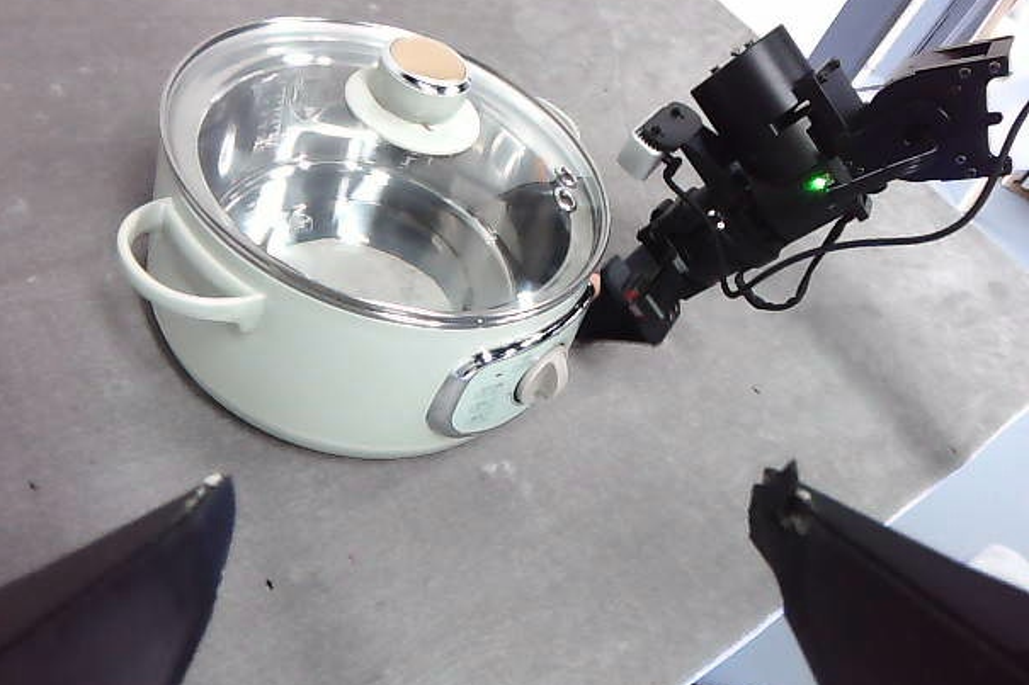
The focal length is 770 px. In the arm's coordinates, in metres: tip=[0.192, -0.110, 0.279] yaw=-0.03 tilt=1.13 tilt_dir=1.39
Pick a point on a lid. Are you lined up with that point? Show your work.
Lid: pixel (409, 136)
Spot straight below the gripper: below the picture
Gap right in the picture ≈ -0.013 m
Gap up in the picture ≈ 0.256 m
Picture right, in the arm's axes = (cos(yaw), sin(yaw)) = (cos(-0.03), sin(-0.03)) = (1.000, -0.030)
Picture up, in the arm's axes = (-sin(yaw), cos(yaw)) = (0.030, 1.000)
Move = gap right × picture right + gap up × picture up = -0.013 × (1.000, -0.030) + 0.256 × (0.030, 1.000) = (-0.005, 0.256) m
Goal = tip + move = (0.192, -0.110) + (-0.005, 0.256) = (0.187, 0.146) m
Length of the move = √((-0.005)² + 0.256²) = 0.256 m
Lined up (within 0.02 m)? 0.256 ≥ 0.02, so no
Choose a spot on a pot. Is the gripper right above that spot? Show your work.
Pot: pixel (366, 359)
Spot straight below the gripper: below the picture
Gap right in the picture ≈ -0.011 m
Gap up in the picture ≈ 0.168 m
Picture right, in the arm's axes = (cos(yaw), sin(yaw)) = (cos(-0.03), sin(-0.03)) = (1.000, -0.030)
Picture up, in the arm's axes = (-sin(yaw), cos(yaw)) = (0.030, 1.000)
Move = gap right × picture right + gap up × picture up = -0.011 × (1.000, -0.030) + 0.168 × (0.030, 1.000) = (-0.006, 0.168) m
Goal = tip + move = (0.192, -0.110) + (-0.006, 0.168) = (0.186, 0.058) m
Length of the move = √((-0.006)² + 0.168²) = 0.168 m
Lined up (within 0.02 m)? 0.168 ≥ 0.02, so no
